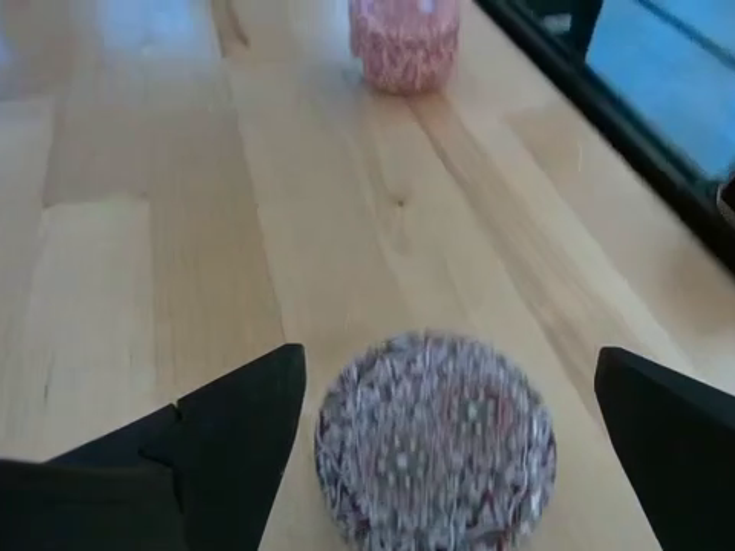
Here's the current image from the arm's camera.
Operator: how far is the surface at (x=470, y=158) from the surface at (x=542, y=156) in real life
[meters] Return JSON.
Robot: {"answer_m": 0.039}
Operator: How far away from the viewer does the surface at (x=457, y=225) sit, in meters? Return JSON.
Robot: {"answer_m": 0.228}
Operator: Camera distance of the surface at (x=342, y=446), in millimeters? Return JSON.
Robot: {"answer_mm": 126}
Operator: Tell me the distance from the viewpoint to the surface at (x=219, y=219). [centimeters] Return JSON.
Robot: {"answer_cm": 23.4}
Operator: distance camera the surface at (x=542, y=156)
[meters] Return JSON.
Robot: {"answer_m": 0.259}
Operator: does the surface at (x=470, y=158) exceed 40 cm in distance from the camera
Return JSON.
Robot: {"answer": false}
